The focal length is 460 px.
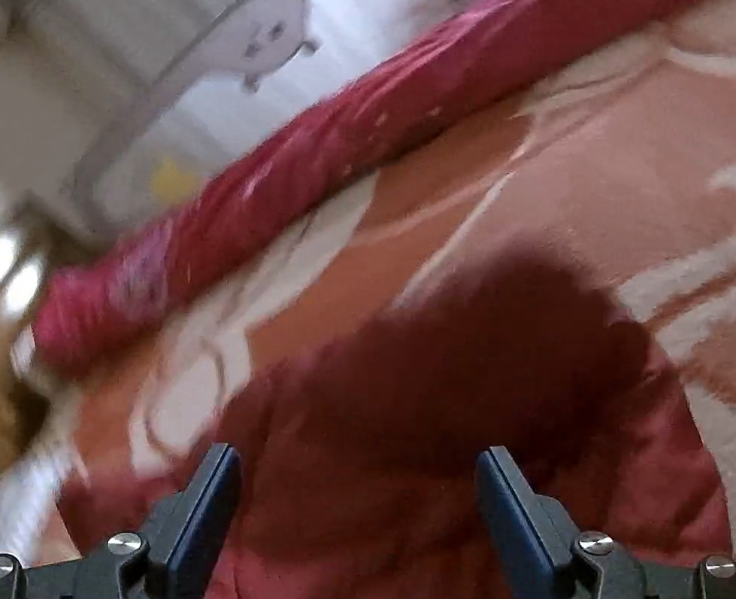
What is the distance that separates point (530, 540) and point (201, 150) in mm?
1521

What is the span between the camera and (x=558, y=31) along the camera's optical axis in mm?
595

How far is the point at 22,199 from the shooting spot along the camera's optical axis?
4.479 feet

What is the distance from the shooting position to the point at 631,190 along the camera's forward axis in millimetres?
355

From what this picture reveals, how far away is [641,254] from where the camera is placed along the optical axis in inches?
12.07

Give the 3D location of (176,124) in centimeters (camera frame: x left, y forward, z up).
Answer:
(60.2, 131.4, 56.5)

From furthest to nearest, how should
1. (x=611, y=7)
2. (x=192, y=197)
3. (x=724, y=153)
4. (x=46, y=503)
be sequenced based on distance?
(x=192, y=197) > (x=46, y=503) > (x=611, y=7) > (x=724, y=153)

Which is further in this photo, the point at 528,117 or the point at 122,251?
the point at 122,251

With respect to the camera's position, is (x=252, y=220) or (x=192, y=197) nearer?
(x=252, y=220)

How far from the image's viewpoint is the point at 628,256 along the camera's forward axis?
1.034 feet

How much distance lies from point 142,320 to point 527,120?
2.729 feet

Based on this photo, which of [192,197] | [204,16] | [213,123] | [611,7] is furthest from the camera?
[204,16]

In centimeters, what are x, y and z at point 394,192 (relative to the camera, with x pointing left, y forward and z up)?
(-3.7, 63.5, 14.9)

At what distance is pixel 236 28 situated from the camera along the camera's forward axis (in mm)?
1114

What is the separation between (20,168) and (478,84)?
1.730m

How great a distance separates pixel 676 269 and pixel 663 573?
0.917ft

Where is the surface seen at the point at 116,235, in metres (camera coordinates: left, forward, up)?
(0.960, 1.582, 0.260)

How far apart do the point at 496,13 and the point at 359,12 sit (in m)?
0.699

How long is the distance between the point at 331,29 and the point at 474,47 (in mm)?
772

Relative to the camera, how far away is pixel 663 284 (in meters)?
0.279

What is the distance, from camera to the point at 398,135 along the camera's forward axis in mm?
705

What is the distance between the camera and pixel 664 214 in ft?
1.032

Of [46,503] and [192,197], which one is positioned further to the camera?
[192,197]
